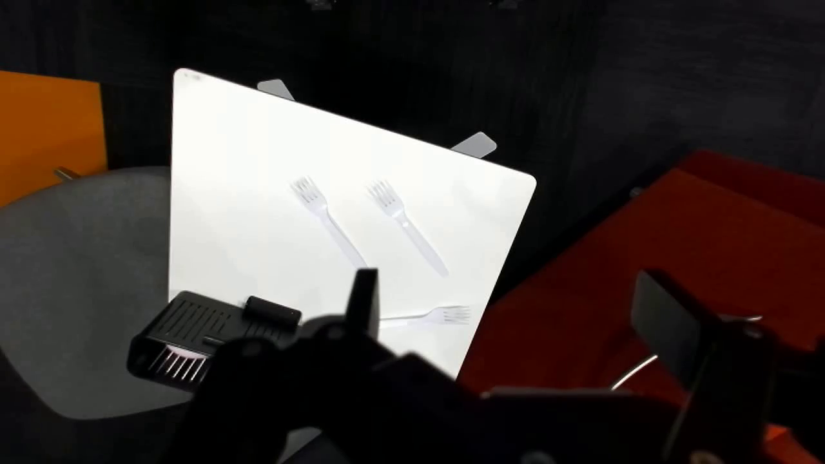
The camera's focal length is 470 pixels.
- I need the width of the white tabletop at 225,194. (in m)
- 0.268 m
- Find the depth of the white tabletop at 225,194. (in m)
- 0.589 m
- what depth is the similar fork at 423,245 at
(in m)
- 0.627 m
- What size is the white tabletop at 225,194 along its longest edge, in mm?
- 433 mm
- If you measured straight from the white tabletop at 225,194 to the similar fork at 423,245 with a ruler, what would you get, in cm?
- 25.7 cm
